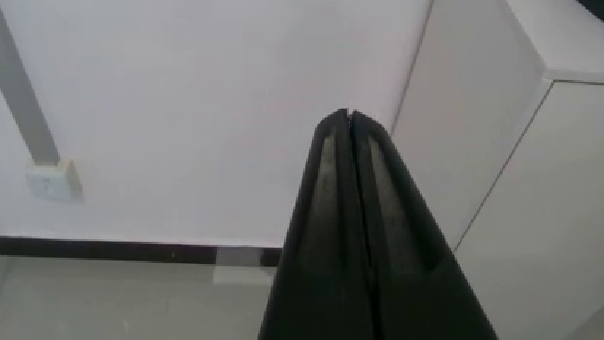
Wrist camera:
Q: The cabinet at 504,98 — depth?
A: About 355 mm.
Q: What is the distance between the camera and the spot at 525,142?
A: About 338 mm.
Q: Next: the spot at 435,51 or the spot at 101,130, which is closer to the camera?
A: The spot at 435,51.
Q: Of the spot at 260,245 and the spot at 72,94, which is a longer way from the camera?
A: The spot at 260,245.
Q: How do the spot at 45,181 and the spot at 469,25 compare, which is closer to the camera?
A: The spot at 469,25.
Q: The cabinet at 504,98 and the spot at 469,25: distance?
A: About 107 mm.
